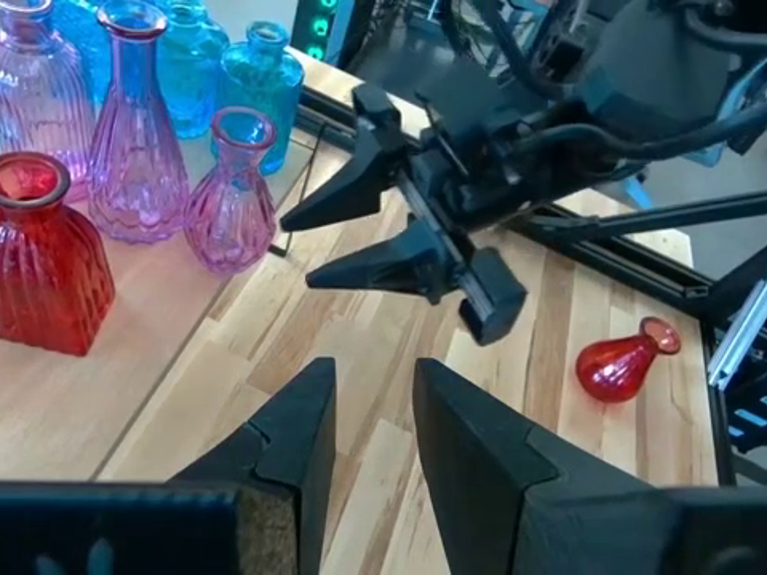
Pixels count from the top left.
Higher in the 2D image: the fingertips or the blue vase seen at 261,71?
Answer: In the 2D image, the blue vase seen at 261,71 appears higher than the fingertips.
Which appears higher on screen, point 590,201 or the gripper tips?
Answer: Point 590,201 is higher in the picture.
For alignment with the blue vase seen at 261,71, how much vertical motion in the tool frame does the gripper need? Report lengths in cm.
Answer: Target offset 7.8 centimetres up.
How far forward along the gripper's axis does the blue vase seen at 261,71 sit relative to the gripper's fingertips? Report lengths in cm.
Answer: 30.2 centimetres in the pointing direction.
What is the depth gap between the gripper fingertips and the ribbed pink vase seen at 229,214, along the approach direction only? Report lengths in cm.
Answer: Approx. 23.3 centimetres.
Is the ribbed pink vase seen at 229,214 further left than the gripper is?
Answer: Yes
